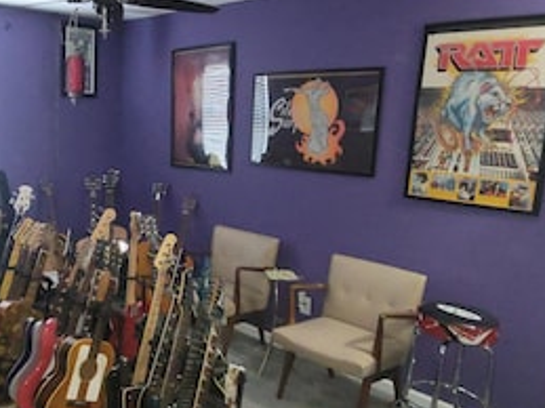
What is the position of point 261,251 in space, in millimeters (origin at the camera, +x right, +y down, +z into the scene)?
(-116, 338, 3785)

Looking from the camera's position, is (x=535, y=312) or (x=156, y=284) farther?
(x=535, y=312)

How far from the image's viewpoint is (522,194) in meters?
3.02

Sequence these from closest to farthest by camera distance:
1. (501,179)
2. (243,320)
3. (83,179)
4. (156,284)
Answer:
(156,284)
(501,179)
(243,320)
(83,179)

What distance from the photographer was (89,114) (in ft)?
14.6

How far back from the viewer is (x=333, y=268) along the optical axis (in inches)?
136

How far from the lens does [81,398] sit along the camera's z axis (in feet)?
7.29

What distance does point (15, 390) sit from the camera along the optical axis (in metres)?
2.43

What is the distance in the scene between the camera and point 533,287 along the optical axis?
10.0 ft

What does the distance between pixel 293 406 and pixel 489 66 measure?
6.85ft

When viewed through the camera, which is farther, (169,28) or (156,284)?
(169,28)

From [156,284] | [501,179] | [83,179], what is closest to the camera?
[156,284]

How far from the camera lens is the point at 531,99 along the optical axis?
116 inches

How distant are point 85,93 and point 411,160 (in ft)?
8.96

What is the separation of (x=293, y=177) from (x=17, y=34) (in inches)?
96.5

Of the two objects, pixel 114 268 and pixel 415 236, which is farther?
pixel 415 236

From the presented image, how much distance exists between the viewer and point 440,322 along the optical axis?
9.18ft

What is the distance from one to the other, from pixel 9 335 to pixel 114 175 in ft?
6.95

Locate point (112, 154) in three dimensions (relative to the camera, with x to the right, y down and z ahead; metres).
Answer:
(-1.53, -0.47, 4.72)

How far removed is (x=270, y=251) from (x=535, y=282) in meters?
1.47

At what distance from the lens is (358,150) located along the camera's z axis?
349 centimetres

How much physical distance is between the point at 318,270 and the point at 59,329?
1.80m

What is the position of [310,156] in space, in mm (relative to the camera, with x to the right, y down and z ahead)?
(200, -314, 3687)
